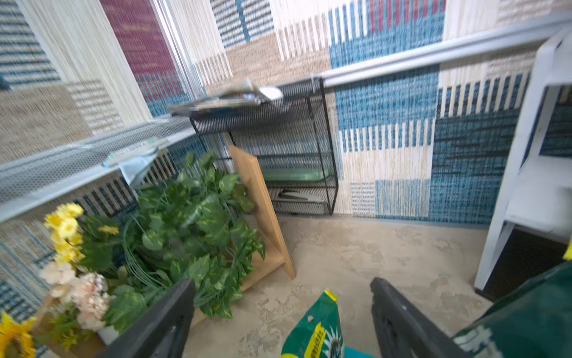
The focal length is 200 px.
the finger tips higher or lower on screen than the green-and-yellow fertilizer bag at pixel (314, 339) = higher
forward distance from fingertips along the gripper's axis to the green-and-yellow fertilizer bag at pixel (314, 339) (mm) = 57
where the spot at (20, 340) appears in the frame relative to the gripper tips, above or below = below
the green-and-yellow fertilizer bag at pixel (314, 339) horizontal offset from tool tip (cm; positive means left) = -3
